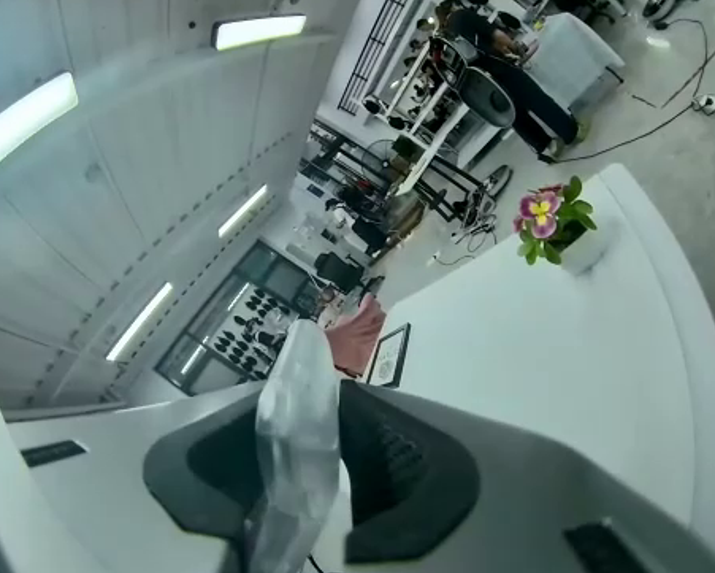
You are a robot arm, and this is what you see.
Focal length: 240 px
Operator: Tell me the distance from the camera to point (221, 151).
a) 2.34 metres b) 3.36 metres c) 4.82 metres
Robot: a)
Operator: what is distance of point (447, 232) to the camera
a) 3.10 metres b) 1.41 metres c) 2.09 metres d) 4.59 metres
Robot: a)
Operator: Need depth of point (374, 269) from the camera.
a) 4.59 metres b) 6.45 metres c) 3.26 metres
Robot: a)
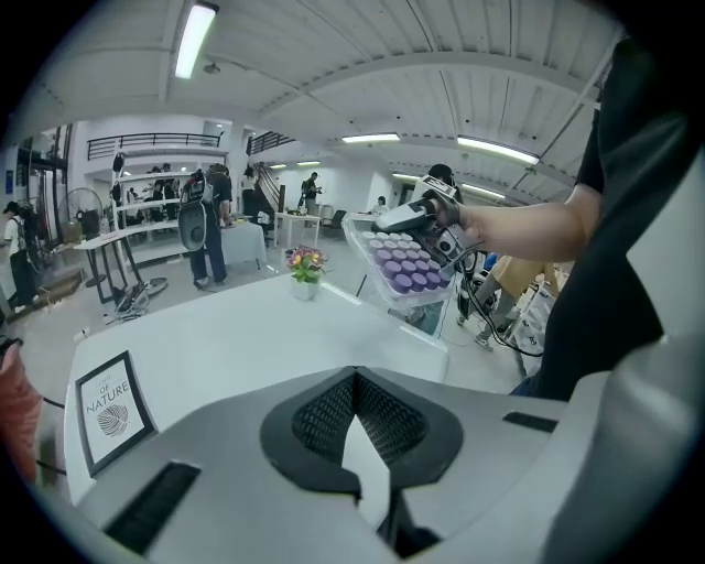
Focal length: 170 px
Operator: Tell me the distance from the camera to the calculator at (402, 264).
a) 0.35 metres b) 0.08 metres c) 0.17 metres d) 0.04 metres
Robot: c)
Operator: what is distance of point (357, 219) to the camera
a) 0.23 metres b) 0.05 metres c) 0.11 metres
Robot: a)
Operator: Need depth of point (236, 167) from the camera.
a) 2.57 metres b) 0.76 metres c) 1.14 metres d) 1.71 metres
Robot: a)
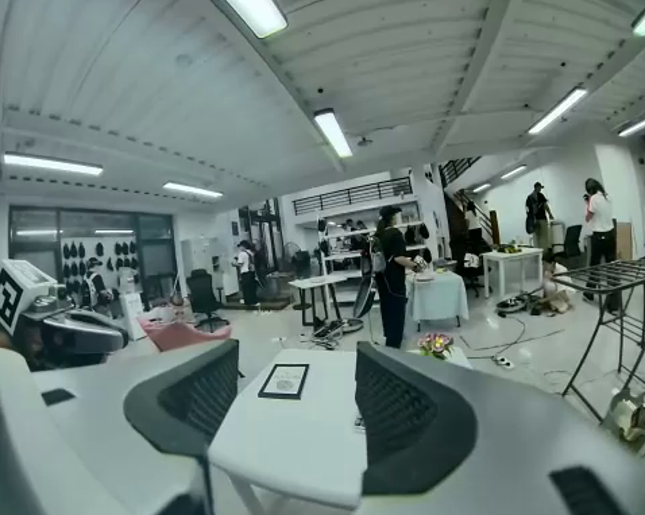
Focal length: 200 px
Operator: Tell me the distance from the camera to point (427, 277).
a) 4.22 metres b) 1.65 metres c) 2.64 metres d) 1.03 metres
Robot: c)
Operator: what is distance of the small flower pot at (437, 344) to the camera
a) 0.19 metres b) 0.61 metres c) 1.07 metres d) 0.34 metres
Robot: b)
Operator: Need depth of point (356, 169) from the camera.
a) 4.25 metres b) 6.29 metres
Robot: a)
